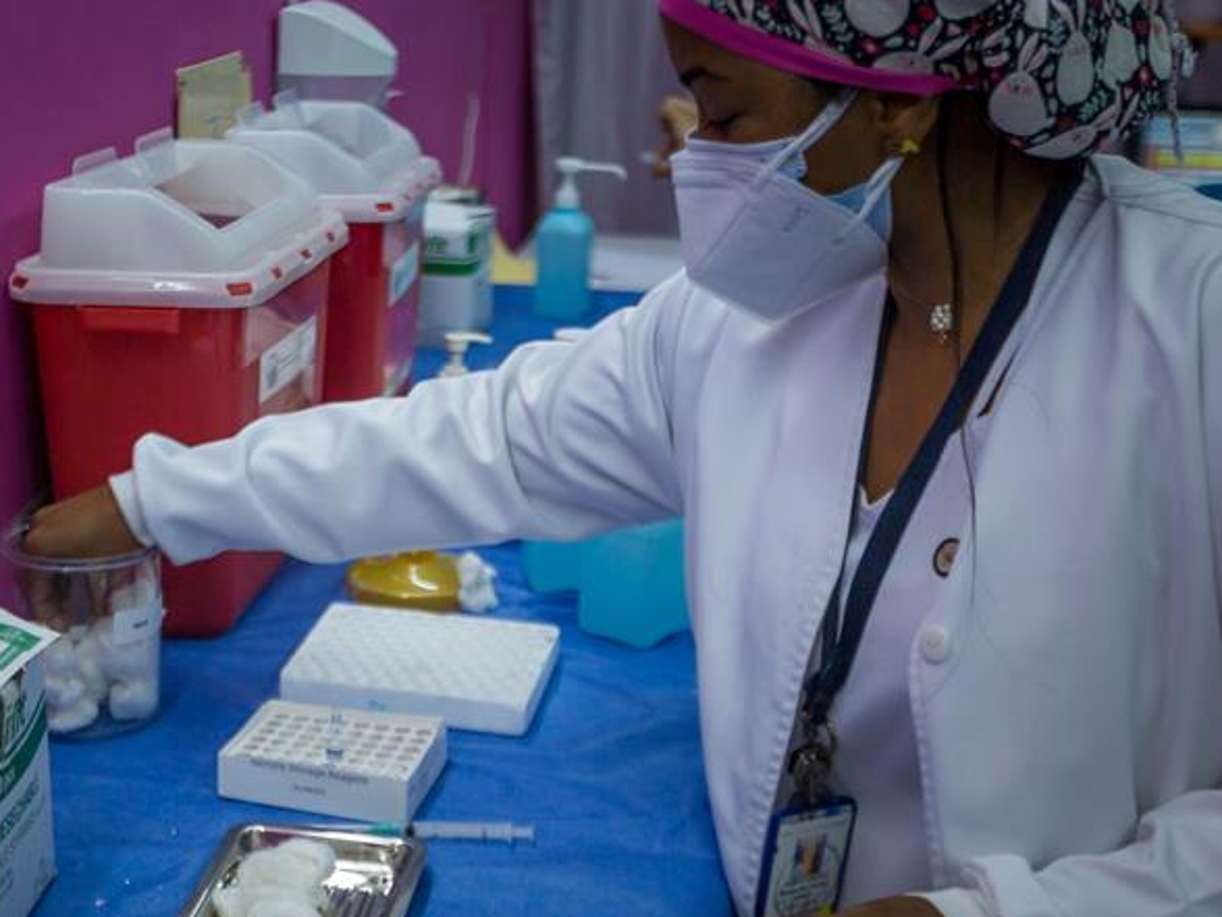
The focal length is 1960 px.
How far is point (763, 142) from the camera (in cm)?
92.0
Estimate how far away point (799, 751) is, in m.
0.979
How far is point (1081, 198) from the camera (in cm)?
94.3
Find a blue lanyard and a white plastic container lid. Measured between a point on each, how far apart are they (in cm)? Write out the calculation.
Blue lanyard: pixel (921, 462), depth ~ 94.6 cm
White plastic container lid: pixel (175, 229), depth ~ 120.6 cm
Offset in the image plane ~ 42.1 cm
Depth offset = 120.6 - 94.6 = 26.0 cm
Total distance = sqrt(offset in the image plane**2 + depth offset**2) = sqrt(42.1**2 + 26.0**2) = 49.5 cm
